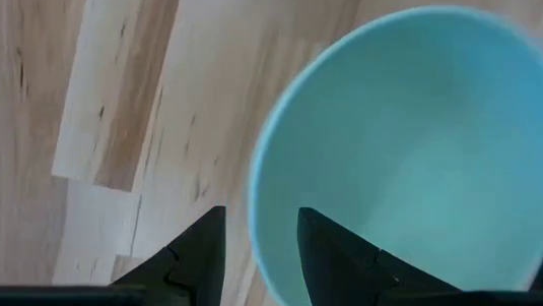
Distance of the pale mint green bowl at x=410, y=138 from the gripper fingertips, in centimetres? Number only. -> 13.6
